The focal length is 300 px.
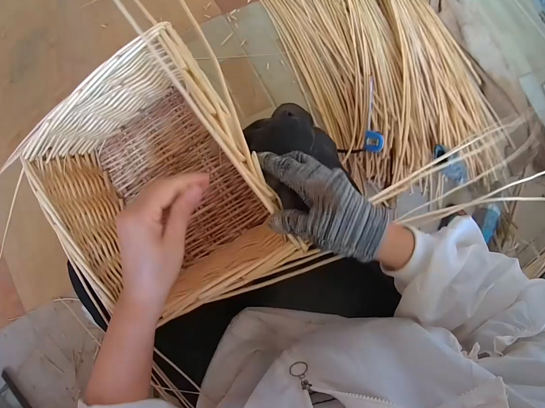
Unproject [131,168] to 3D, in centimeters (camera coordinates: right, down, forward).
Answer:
(-23.2, -6.1, 45.1)

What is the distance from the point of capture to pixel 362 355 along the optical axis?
24.7 cm

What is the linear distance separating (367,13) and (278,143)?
2.541 feet

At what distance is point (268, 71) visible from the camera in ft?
2.792

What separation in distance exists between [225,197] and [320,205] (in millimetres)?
240

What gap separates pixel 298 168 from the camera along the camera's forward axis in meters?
0.266

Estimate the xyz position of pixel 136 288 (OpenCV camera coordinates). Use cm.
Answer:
(-11.9, 7.3, 23.2)

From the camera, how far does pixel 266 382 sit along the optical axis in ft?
0.908

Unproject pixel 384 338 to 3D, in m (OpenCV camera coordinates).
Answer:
(0.109, 0.130, 0.251)

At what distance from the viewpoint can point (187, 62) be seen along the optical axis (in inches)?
10.26

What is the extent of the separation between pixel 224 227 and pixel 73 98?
0.976 feet

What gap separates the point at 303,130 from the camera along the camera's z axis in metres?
0.338

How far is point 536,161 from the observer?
84.3 centimetres

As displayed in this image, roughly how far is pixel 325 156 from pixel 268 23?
0.762 metres

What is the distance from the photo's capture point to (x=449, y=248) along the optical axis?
0.239 metres

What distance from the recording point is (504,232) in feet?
2.663

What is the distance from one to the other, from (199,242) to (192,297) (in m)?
0.172
